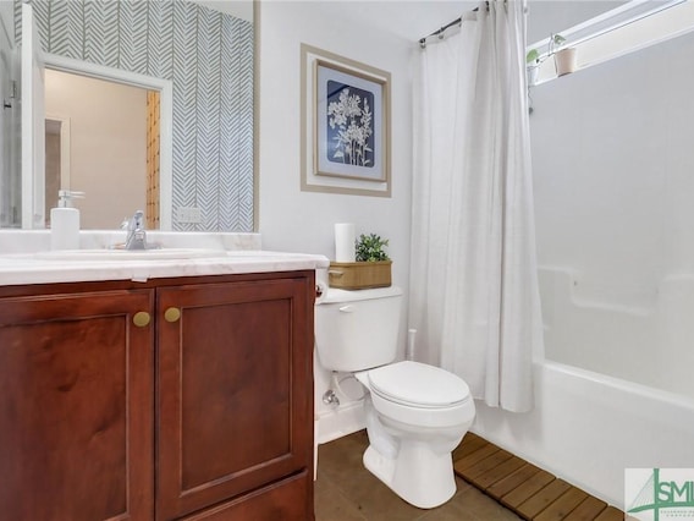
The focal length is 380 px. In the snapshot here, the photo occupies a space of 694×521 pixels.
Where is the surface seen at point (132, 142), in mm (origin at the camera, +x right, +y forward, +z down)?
(-775, 1397, -428)

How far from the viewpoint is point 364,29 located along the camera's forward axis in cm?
194

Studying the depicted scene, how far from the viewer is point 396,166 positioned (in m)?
2.11

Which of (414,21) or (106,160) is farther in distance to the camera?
(414,21)

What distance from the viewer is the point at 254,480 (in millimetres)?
988

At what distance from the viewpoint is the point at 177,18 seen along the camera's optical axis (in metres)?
1.49

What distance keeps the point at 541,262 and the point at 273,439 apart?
1956 mm

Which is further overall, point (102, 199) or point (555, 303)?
point (555, 303)

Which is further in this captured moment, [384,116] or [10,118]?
[384,116]

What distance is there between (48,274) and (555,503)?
170 centimetres

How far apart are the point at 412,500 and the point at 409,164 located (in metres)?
1.64

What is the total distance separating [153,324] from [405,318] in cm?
156

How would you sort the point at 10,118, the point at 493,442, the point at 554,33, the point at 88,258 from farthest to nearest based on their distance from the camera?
the point at 554,33 > the point at 493,442 > the point at 10,118 > the point at 88,258

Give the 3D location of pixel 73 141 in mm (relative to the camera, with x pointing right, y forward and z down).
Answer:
(-920, 1308, -403)

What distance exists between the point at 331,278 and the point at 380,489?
0.90m

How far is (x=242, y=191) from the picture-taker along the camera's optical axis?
63.6 inches

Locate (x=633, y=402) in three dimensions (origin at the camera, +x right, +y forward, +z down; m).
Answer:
(0.99, 1.27, 0.49)

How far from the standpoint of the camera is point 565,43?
205cm

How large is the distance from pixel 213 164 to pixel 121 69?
0.43 metres

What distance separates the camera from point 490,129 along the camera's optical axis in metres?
1.69

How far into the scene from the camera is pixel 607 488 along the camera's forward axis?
135 centimetres

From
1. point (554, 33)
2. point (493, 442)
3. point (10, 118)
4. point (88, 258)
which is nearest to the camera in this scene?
point (88, 258)

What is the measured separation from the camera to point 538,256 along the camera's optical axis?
231 cm
